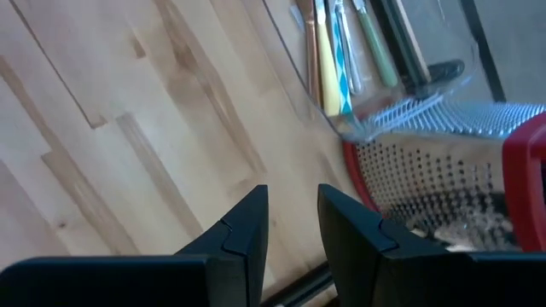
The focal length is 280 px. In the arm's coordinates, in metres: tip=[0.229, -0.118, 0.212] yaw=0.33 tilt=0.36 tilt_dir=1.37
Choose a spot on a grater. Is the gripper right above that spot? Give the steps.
Grater: pixel (446, 173)
Where the gripper would land: (245, 157)
Offset right in the image ≈ 0.148 m
Offset up in the image ≈ -0.004 m
Image right, in the arm's axes = (cos(yaw), sin(yaw)) = (cos(0.33), sin(0.33)) = (0.946, 0.324)
Image up, in the arm's axes = (-sin(yaw), cos(yaw)) = (-0.324, 0.946)
Move = offset right × image right + offset up × image up = 0.148 × (0.946, 0.324) + (-0.004) × (-0.324, 0.946) = (0.141, 0.044) m
New position = tip + move = (0.229, -0.118) + (0.141, 0.044) = (0.370, -0.074) m
Distance to move = √(0.141² + 0.044²) = 0.148 m
Lined up (within 0.02 m)? 0.148 ≥ 0.02, so no
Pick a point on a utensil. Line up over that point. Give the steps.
Utensil: pixel (386, 66)
Where the gripper would land: (245, 157)
Offset right in the image ≈ 0.177 m
Offset up in the image ≈ 0.113 m
Image right, in the arm's axes = (cos(yaw), sin(yaw)) = (cos(0.33), sin(0.33)) = (0.946, 0.324)
Image up, in the arm's axes = (-sin(yaw), cos(yaw)) = (-0.324, 0.946)
Move = offset right × image right + offset up × image up = 0.177 × (0.946, 0.324) + 0.113 × (-0.324, 0.946) = (0.131, 0.164) m
New position = tip + move = (0.229, -0.118) + (0.131, 0.164) = (0.360, 0.046) m
Distance to move = √(0.131² + 0.164²) = 0.210 m
Lined up before the move (within 0.02 m)? 0.210 ≥ 0.02, so no
